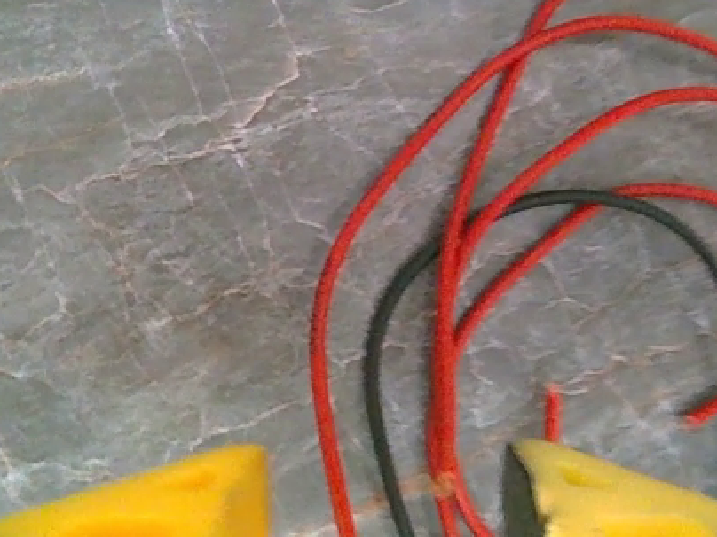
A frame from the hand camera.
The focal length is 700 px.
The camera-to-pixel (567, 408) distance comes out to 0.17 m.
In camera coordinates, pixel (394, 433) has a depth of 0.16 m.
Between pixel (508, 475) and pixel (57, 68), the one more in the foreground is pixel (508, 475).
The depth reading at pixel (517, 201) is 0.15 m.
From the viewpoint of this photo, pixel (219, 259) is 0.14 m away.
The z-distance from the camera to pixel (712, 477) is 0.18 m.
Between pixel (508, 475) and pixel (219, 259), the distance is 0.08 m.
